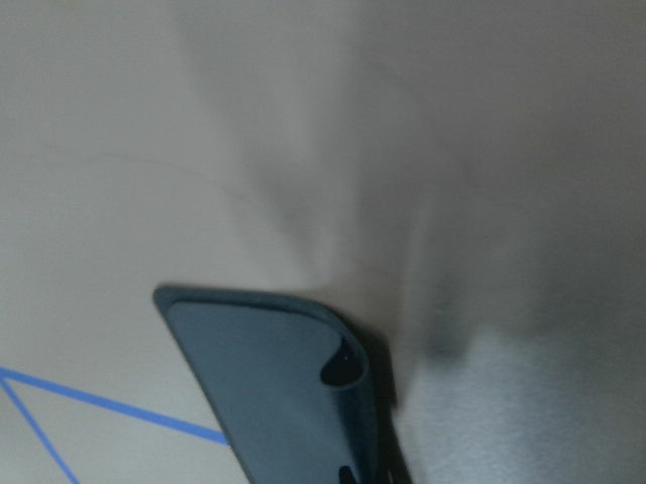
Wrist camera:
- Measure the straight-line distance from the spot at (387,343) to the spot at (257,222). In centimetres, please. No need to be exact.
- Measured in 3D, the distance from the spot at (387,343) to the spot at (257,222) is 5 centimetres.
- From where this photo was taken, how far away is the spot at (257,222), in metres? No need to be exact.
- The spot at (257,222) appears at a camera distance of 0.13 metres.
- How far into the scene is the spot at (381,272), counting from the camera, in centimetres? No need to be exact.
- Relative to the camera, the spot at (381,272) sits at a depth of 12 centimetres.
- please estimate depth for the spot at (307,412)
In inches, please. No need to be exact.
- The estimated depth of the spot at (307,412) from the camera is 7 inches.
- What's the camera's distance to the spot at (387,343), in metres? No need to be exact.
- Along the camera's viewing axis, the spot at (387,343) is 0.14 metres out.
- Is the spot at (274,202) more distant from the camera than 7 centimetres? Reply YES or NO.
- YES.
